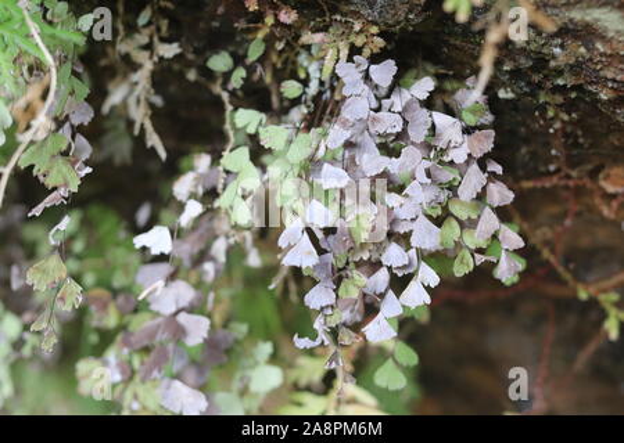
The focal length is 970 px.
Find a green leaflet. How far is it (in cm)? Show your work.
Location: (46, 273)
Edge pixels: (29, 284), (64, 263)
Apparent size = √((64 − 29)² + (284 − 263)²) = 41 px
Actual size ≈ 1.3 cm
Depth = focal length × actual size ÷ apparent size = 970 × 1.3 ÷ 41 = 30.8 cm
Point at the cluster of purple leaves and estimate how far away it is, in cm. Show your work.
Location: (409, 206)
Edge pixels: (334, 364), (431, 79)
Apparent size = √((431 − 334)² + (364 − 79)²) = 301 px
Actual size ≈ 9.4 cm
Depth = focal length × actual size ÷ apparent size = 970 × 9.4 ÷ 301 = 30.3 cm
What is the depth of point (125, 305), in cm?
38.4
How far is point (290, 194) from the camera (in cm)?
30.6
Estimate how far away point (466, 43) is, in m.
0.31
